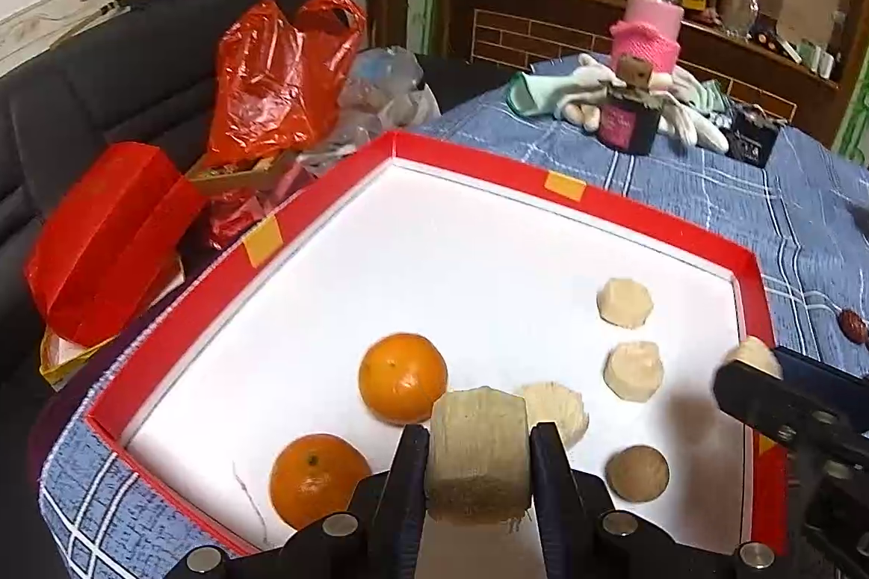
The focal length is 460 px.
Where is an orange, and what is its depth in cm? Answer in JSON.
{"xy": [403, 370], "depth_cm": 15.8}
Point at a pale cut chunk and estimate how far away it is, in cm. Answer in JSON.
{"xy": [477, 472], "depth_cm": 10.1}
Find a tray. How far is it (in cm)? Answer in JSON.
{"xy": [482, 253], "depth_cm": 25.5}
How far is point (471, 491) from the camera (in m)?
0.102
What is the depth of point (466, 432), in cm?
10.8
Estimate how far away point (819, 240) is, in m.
0.335
